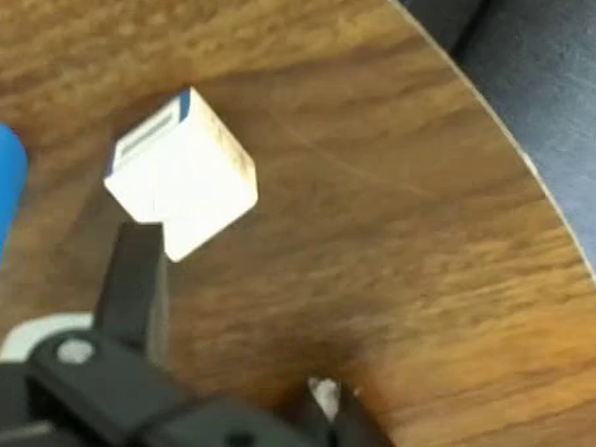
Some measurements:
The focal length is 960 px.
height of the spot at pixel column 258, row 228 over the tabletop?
~0 mm
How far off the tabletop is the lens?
~261 mm
